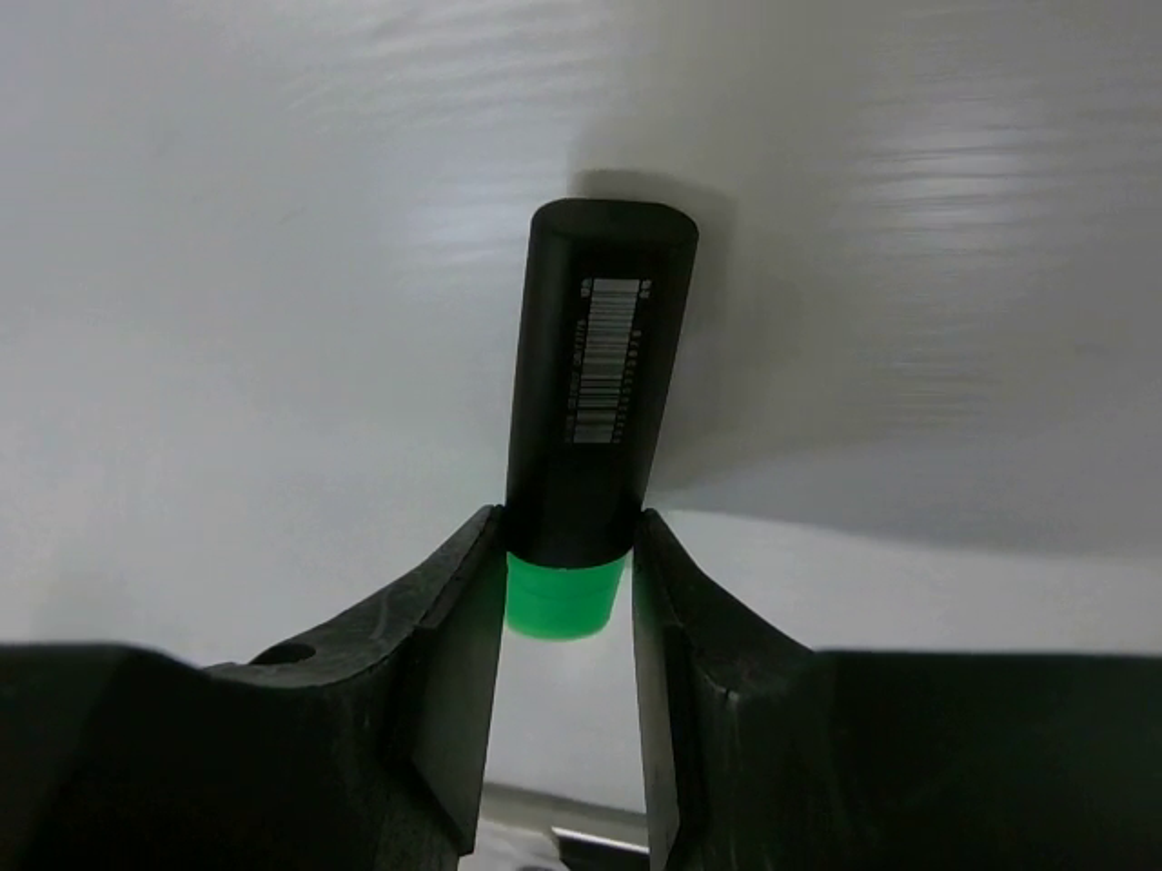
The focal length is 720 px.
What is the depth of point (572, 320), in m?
0.105
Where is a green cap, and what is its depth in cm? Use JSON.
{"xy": [554, 603], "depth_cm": 14.9}
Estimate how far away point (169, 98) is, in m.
0.110
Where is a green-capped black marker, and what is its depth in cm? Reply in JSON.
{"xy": [610, 262], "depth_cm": 9.9}
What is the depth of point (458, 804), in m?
0.091
